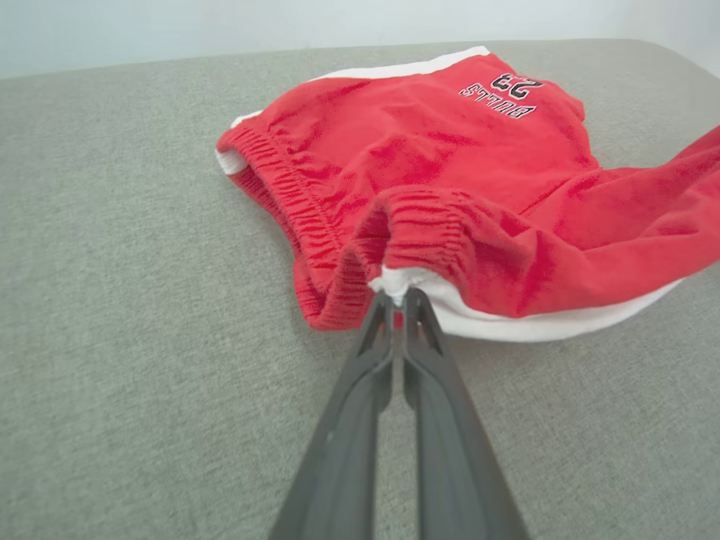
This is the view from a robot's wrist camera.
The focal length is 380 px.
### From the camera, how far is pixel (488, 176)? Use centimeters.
22.7 cm.

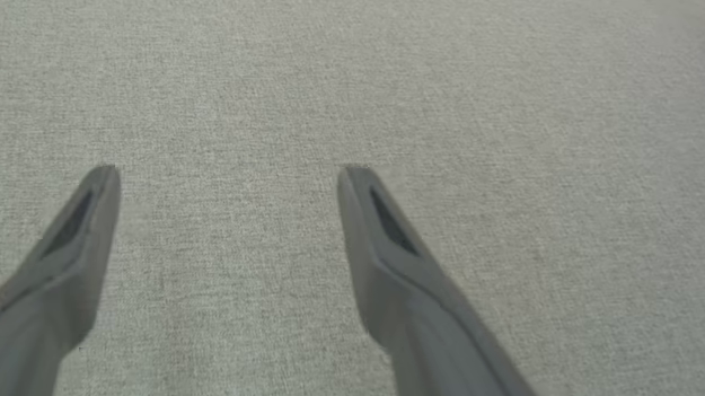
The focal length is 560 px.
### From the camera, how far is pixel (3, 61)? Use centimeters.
23.9 cm.

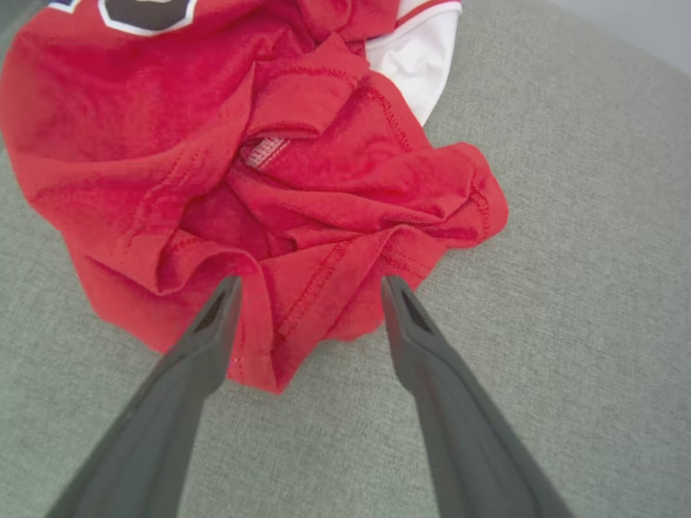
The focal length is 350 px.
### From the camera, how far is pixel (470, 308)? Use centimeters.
16.7 cm.

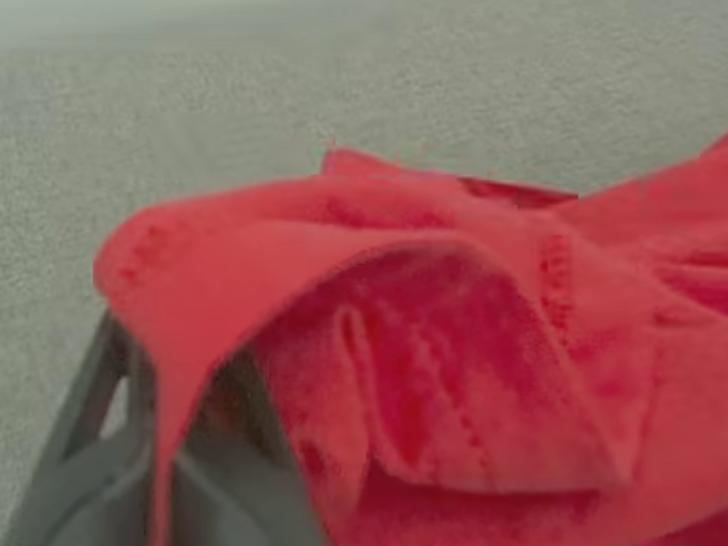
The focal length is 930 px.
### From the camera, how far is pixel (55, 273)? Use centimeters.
26.4 cm.

